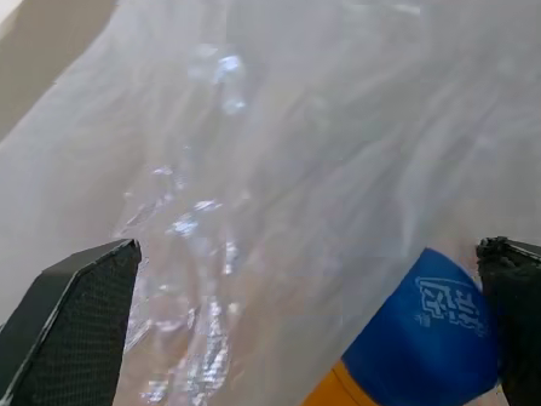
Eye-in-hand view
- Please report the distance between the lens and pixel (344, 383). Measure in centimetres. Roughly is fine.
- 10 cm
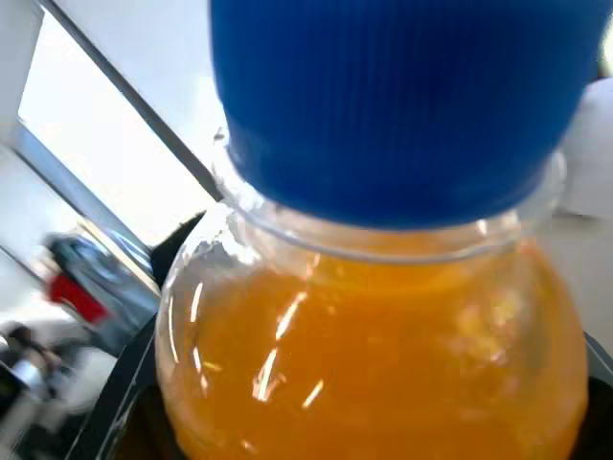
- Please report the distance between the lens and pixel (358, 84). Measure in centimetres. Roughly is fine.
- 11 cm
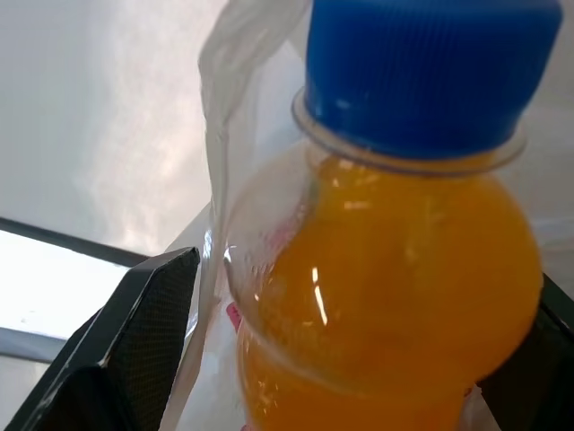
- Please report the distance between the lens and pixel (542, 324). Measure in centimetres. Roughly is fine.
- 6 cm
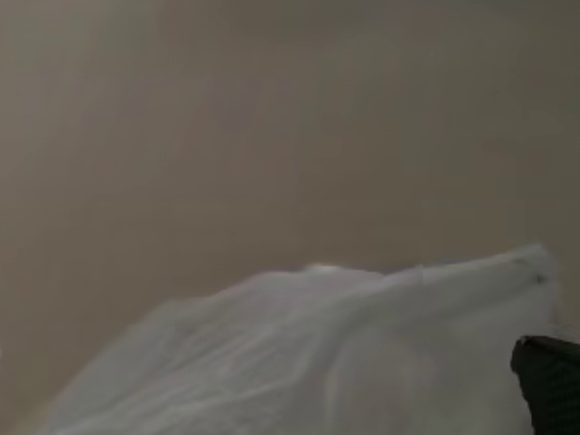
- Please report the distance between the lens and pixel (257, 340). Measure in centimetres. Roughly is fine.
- 13 cm
